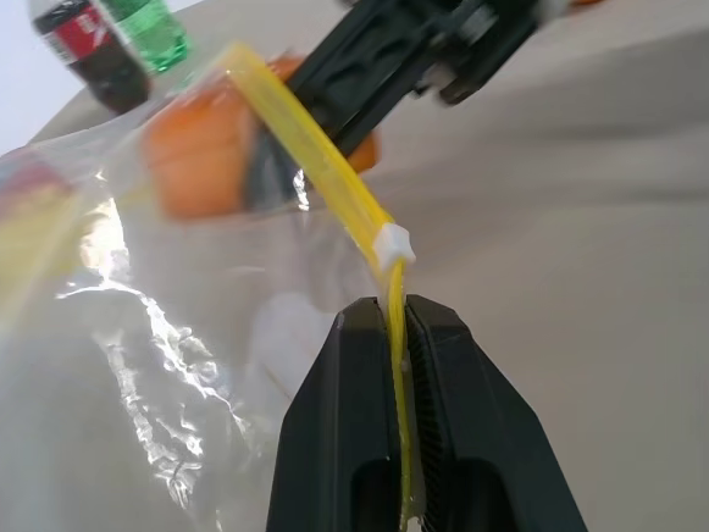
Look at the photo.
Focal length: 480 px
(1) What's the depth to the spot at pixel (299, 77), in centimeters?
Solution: 13.7 centimeters.
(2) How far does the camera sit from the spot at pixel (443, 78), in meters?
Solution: 0.154 meters.
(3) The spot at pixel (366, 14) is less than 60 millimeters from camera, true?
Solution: Nope.
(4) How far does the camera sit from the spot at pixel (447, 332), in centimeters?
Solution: 7.6 centimeters.
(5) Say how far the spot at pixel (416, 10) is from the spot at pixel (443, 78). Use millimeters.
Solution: 25 millimeters.
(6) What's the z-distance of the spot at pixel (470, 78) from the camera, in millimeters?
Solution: 149 millimeters.
